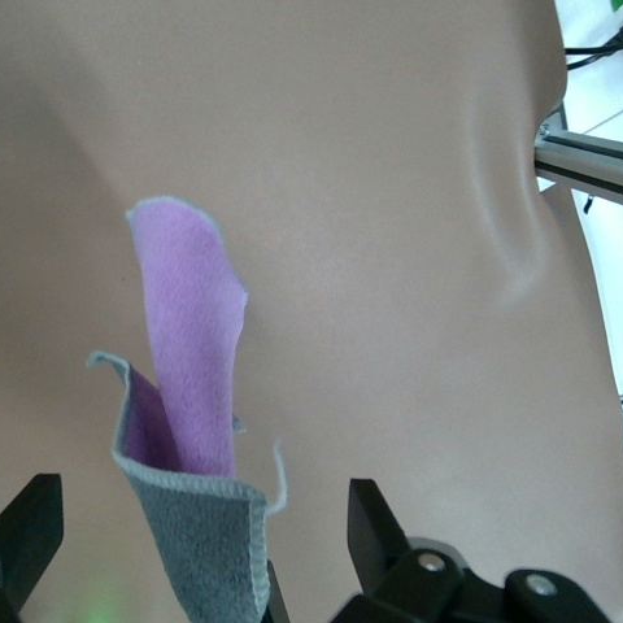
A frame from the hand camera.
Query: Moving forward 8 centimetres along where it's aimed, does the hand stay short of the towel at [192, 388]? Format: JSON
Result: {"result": false}
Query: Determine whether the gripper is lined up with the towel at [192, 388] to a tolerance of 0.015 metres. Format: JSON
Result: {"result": false}
